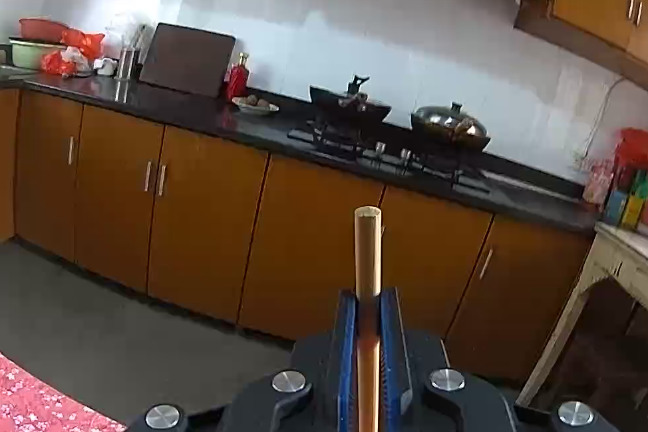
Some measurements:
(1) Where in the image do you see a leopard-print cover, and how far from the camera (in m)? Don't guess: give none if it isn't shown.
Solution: none
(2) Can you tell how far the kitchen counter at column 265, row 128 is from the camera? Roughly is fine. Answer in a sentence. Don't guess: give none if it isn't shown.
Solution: Its depth is about 1.4 metres.
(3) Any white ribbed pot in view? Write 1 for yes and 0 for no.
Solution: 0
